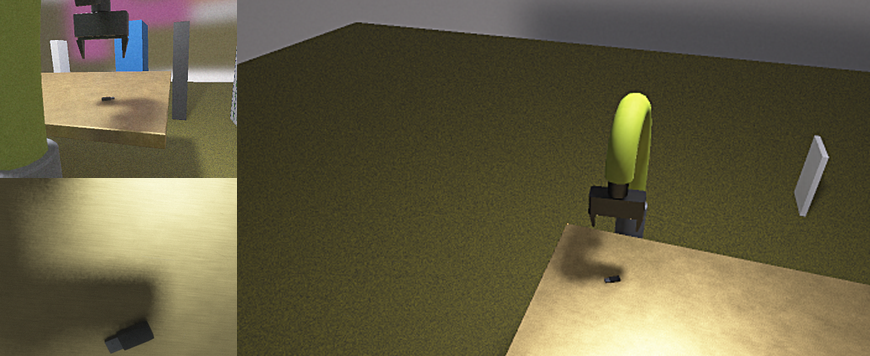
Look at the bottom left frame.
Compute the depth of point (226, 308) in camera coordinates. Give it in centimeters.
Approximately 25.1 centimeters
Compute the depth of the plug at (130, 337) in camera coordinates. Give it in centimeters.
Approximately 24.8 centimeters
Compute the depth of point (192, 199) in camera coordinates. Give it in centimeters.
Approximately 22.4 centimeters
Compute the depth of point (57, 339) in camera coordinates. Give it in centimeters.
Approximately 25.8 centimeters
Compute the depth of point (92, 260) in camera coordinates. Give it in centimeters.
Approximately 23.7 centimeters
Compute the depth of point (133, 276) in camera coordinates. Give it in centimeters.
Approximately 24.1 centimeters
